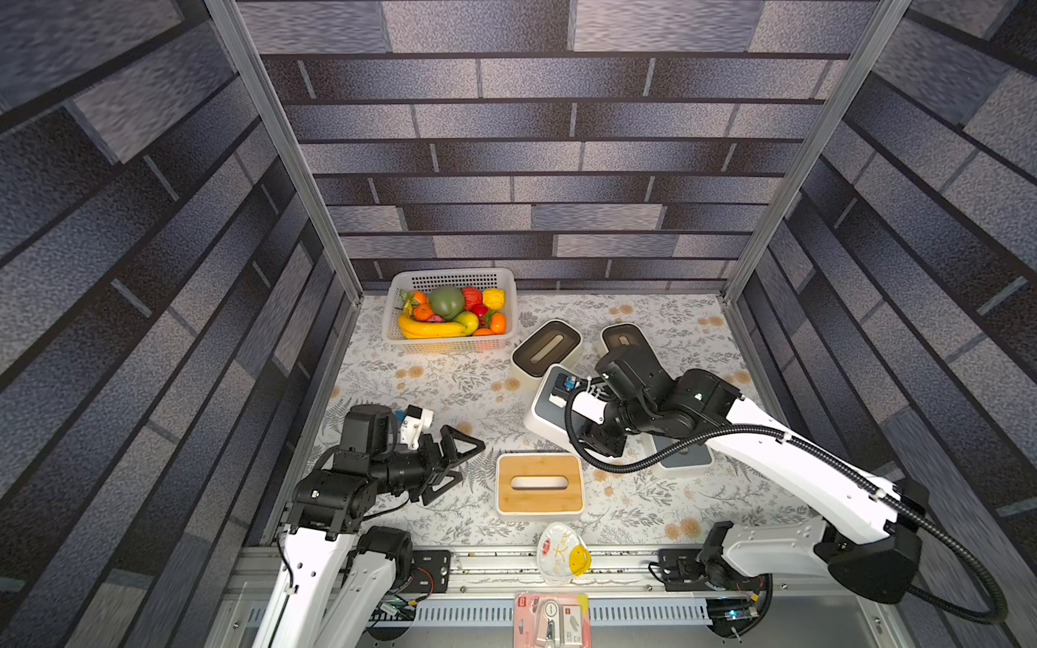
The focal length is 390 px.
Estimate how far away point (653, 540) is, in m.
0.793
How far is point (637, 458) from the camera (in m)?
0.906
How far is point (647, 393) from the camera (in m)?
0.512
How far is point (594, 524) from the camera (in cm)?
81.4
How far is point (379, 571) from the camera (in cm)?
61.5
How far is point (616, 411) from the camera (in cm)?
58.6
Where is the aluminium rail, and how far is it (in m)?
(613, 563), 0.781 m
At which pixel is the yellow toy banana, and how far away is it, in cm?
(411, 329), 102.0 cm
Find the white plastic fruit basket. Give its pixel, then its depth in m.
(428, 309), 1.100 m
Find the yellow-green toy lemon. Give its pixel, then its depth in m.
(468, 318), 1.061 m
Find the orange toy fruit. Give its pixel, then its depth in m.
(498, 322), 1.085 m
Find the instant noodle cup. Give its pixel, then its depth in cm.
(563, 557), 69.1 cm
